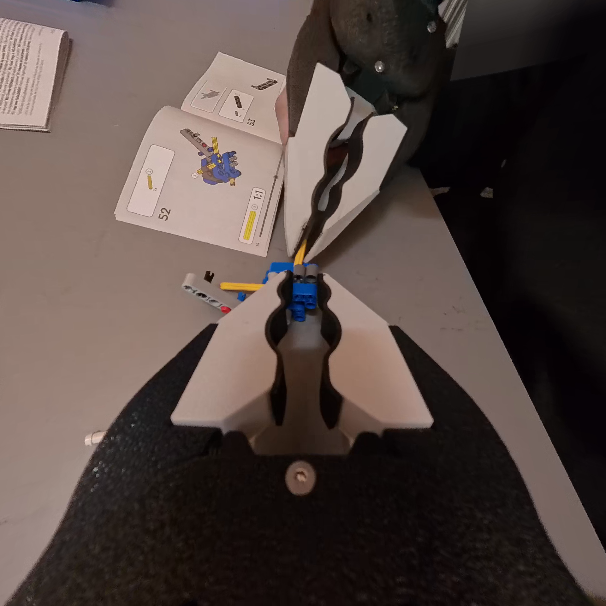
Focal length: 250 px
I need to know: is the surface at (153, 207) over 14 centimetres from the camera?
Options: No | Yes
Yes
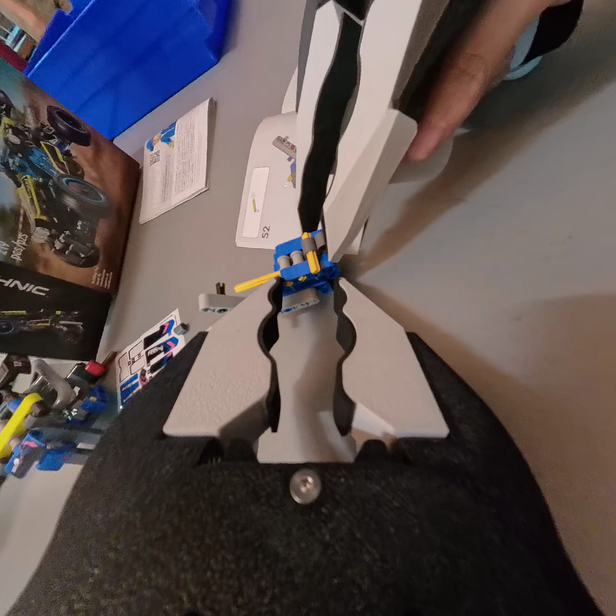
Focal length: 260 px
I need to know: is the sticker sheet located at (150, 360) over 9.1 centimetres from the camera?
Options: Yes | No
Yes
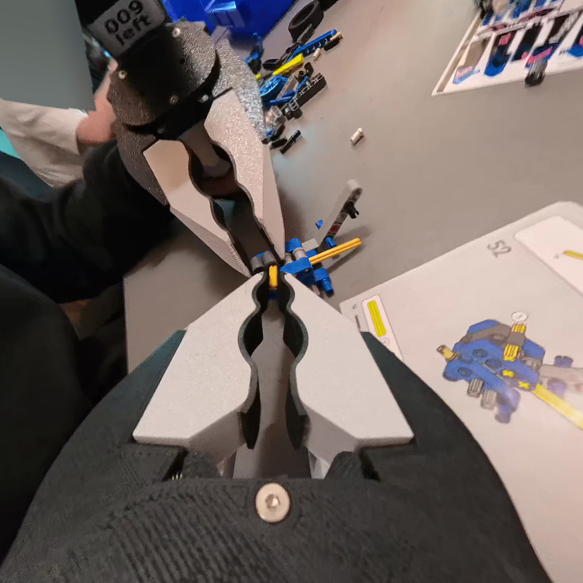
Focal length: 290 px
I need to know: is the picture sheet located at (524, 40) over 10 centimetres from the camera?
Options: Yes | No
Yes
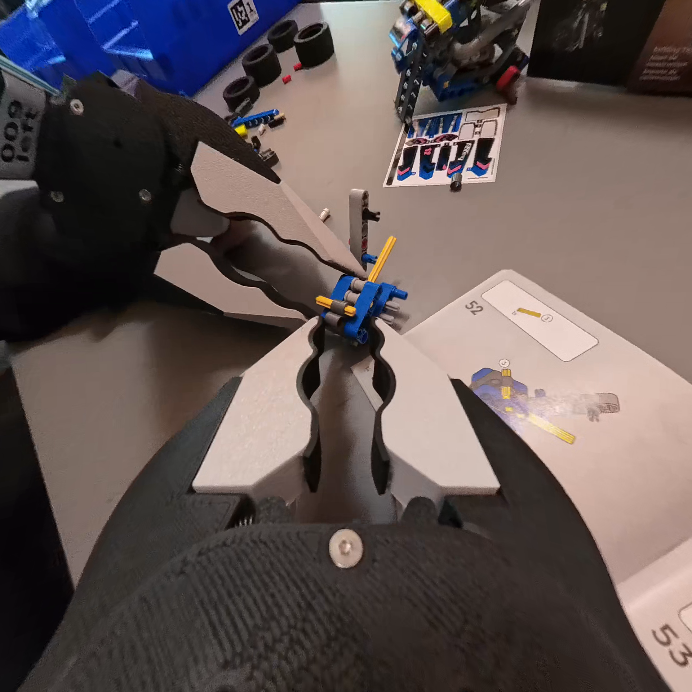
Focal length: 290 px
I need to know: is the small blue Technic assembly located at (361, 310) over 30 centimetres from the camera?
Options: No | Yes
No
